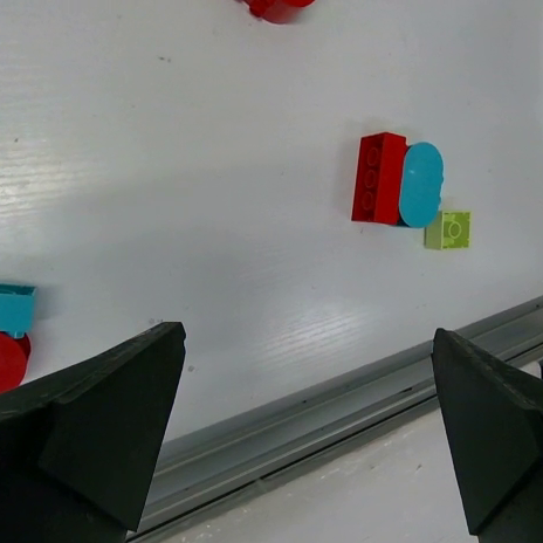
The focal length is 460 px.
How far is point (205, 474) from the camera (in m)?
0.333
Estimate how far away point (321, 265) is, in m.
0.344
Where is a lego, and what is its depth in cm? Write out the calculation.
Position in the image: (383, 151)
Edges: (375, 222), (385, 132)
Apparent size = √((385 - 375)² + (222 - 132)²) = 91 px
Real size ≈ 6.2 cm
Depth = focal length × real size / apparent size = 460 × 6.2 / 91 = 31.3 cm
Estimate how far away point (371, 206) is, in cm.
33.4
